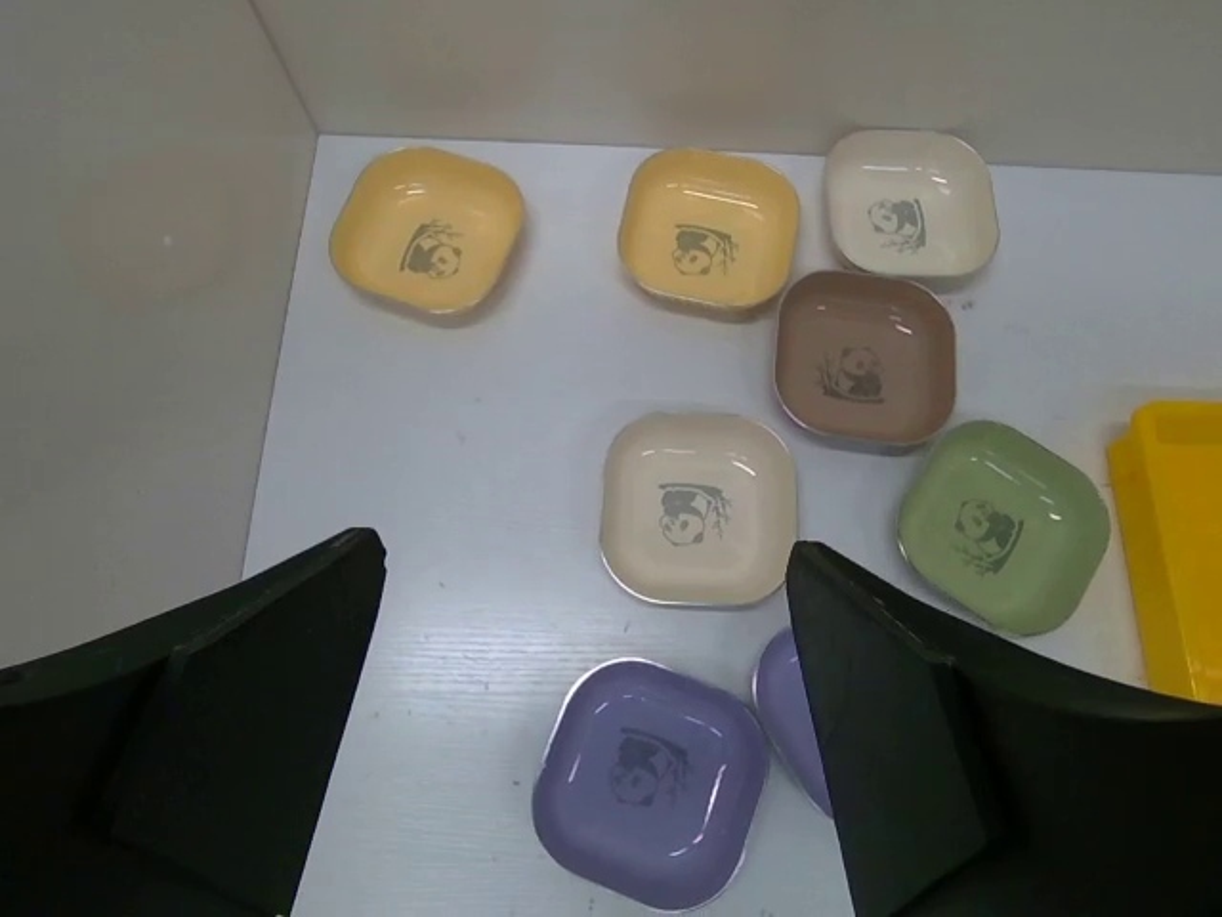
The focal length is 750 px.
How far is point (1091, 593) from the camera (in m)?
0.569
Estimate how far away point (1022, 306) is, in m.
0.638
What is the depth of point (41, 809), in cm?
6.3
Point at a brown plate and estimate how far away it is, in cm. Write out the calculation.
Location: (863, 342)
Edges: (777, 349), (956, 369)
Size in the image = sqrt((956 - 777)^2 + (369 - 349)^2) = 180 px
True size: about 14.4 cm
Distance = focal length * true size / size in the image = 750 * 14.4 / 180 = 60.0 cm
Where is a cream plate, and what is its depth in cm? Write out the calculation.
Location: (909, 191)
Edges: (827, 203), (993, 203)
Size in the image = 993 - 827 = 166 px
True size: about 14.0 cm
Distance = focal length * true size / size in the image = 750 * 14.0 / 166 = 63.3 cm
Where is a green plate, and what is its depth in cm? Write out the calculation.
Location: (1003, 524)
Edges: (959, 601), (1051, 454)
Size in the image = sqrt((1051 - 959)^2 + (601 - 454)^2) = 173 px
True size: about 13.6 cm
Distance = focal length * true size / size in the image = 750 * 13.6 / 173 = 59.0 cm
